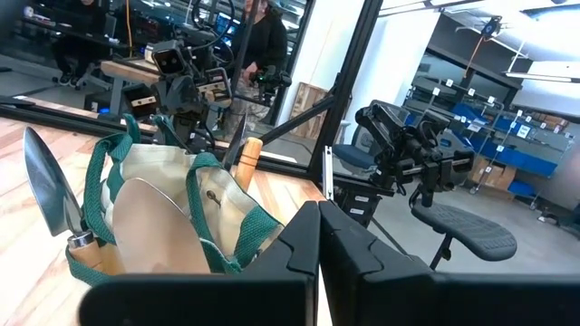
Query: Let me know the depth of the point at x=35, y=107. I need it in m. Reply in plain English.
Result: Relative to the camera, the point at x=35, y=107 sits at a depth of 0.620 metres.
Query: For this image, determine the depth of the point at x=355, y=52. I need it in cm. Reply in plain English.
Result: The point at x=355, y=52 has a depth from the camera of 66.7 centimetres.
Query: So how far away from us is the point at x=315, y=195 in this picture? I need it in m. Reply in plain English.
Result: The camera is separated from the point at x=315, y=195 by 0.711 metres.
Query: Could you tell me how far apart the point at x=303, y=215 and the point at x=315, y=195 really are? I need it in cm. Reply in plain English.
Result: The direct distance between the point at x=303, y=215 and the point at x=315, y=195 works out to 62.4 centimetres.
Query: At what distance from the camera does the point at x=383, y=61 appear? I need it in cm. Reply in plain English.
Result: The point at x=383, y=61 has a depth from the camera of 363.3 centimetres.
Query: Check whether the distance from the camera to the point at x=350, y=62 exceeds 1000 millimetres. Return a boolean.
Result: false
